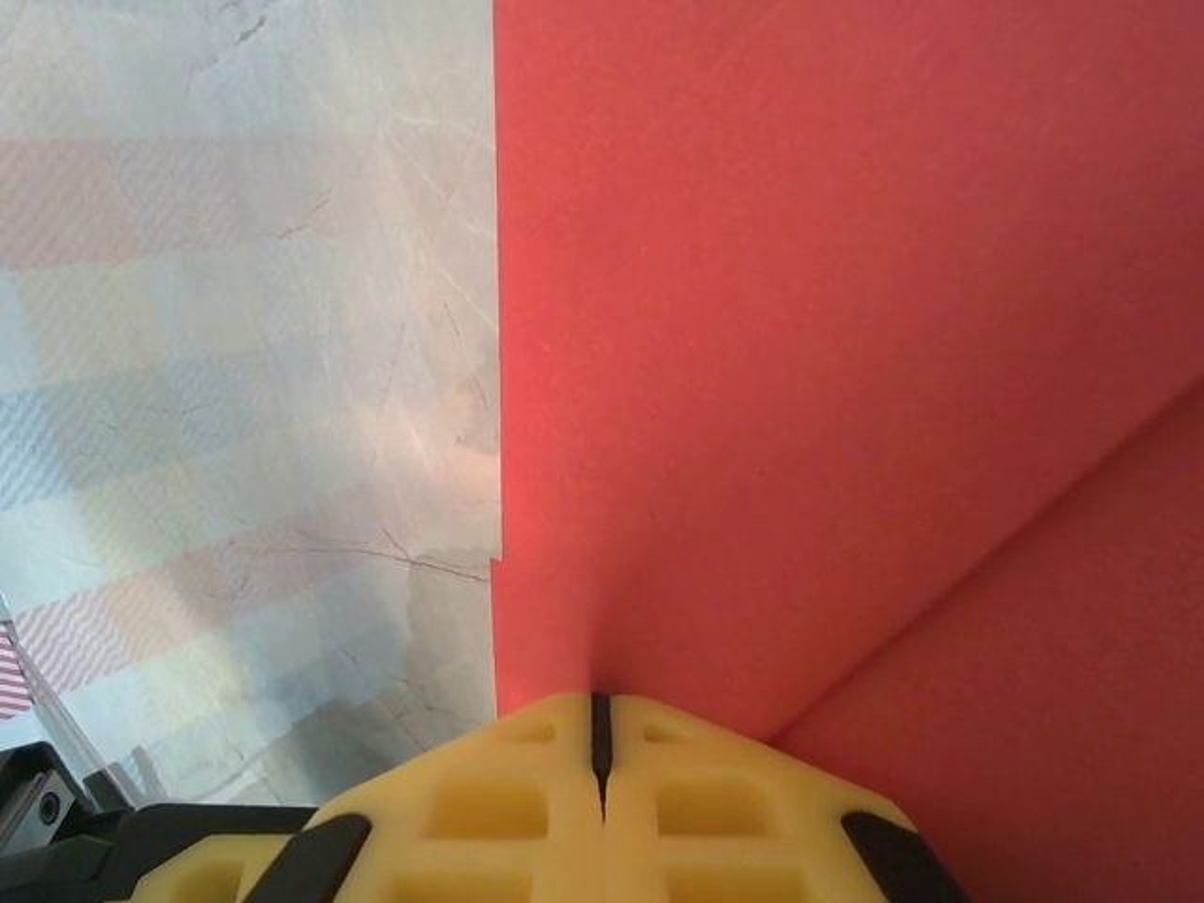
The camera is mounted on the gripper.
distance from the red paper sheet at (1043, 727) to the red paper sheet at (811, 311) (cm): 3.7
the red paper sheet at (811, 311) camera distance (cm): 6.0
